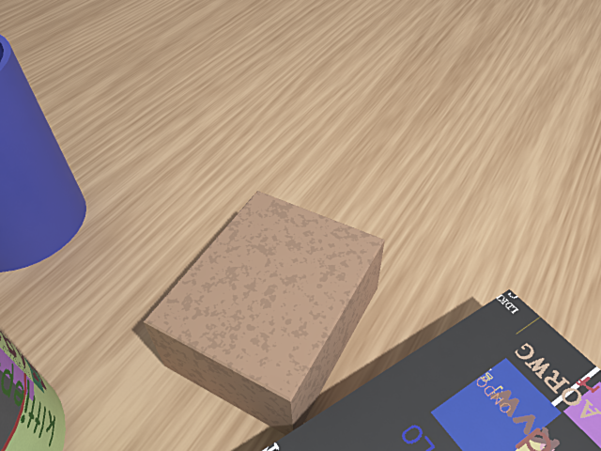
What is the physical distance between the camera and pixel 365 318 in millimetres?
238

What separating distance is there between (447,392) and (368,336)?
51 mm

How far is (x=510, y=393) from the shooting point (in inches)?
7.34

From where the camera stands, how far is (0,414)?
0.512ft

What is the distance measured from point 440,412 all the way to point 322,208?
0.446 feet

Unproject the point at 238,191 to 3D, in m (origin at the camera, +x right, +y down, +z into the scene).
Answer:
(-0.037, -0.020, 0.298)

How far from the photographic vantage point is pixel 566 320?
234 mm

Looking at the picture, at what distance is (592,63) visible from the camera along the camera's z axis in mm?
383

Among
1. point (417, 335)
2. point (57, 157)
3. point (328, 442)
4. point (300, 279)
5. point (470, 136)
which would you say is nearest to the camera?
point (328, 442)

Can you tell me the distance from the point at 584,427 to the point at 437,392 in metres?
0.051

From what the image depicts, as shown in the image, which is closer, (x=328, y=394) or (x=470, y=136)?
(x=328, y=394)

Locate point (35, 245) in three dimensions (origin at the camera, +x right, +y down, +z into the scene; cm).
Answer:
(-13.7, 1.0, 25.8)

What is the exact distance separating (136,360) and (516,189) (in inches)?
8.93

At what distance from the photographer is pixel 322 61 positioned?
39.4 centimetres

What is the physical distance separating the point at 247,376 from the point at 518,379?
0.102 meters

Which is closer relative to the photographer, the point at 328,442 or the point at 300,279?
the point at 328,442

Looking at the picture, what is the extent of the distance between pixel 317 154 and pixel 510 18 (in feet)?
0.807

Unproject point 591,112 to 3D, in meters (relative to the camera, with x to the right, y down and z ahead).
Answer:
(0.198, -0.077, 0.341)

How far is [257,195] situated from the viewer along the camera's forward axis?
239 millimetres

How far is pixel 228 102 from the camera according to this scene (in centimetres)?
35.9

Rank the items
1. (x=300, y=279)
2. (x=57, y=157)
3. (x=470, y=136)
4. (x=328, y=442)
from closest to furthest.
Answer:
(x=328, y=442), (x=300, y=279), (x=57, y=157), (x=470, y=136)

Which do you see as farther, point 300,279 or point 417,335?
point 417,335

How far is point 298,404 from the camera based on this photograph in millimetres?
184
